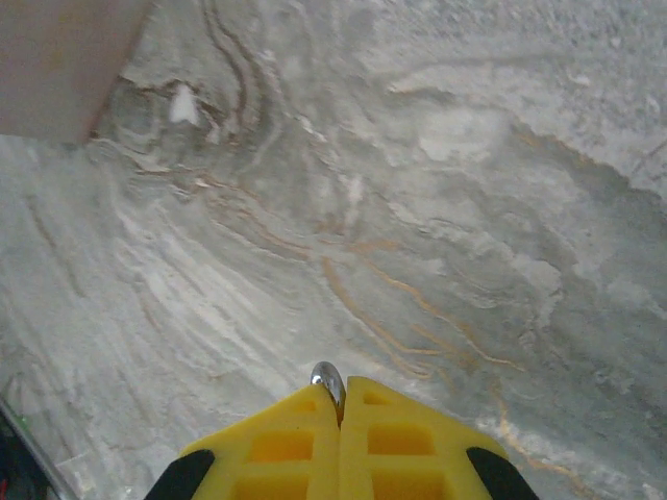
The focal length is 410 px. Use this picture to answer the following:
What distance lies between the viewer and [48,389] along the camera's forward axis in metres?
0.330

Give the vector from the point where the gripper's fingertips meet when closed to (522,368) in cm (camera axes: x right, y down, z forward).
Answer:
(4.9, -0.4, 1.4)

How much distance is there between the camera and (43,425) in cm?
34.6

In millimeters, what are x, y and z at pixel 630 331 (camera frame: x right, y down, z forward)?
(68, 19, 92)

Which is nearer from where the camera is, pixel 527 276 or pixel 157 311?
pixel 527 276

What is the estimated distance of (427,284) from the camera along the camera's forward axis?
122 mm

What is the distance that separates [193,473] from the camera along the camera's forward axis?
0.192ft

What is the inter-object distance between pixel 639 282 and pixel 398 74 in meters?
0.084

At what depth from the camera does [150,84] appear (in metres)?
0.203

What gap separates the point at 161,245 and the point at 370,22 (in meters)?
0.147

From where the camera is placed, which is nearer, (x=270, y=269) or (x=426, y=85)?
(x=426, y=85)

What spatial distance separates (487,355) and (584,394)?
24 mm

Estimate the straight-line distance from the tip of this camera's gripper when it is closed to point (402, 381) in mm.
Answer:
42

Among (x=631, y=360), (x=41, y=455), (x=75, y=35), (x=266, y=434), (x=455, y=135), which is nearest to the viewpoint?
(x=266, y=434)

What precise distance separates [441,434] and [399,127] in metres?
0.088

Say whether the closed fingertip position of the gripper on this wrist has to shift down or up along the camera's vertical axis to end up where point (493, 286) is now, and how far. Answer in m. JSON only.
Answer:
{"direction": "up", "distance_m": 0.025}

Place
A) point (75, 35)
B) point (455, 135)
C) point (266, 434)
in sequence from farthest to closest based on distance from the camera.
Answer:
point (75, 35), point (455, 135), point (266, 434)

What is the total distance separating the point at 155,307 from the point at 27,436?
0.287m

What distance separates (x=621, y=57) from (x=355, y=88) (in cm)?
7.1

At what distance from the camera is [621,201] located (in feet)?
0.300

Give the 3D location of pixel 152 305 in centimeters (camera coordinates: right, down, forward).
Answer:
(-9.8, 3.0, 21.9)

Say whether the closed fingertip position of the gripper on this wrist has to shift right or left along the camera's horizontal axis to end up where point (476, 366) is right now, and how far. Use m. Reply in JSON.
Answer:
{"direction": "right", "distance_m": 0.039}

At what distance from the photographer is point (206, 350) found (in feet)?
0.631

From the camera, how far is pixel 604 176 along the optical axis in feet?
0.306

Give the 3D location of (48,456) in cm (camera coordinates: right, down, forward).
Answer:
(-24.4, 17.6, 34.3)

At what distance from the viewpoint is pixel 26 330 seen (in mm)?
352

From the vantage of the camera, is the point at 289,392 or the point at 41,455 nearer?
the point at 289,392
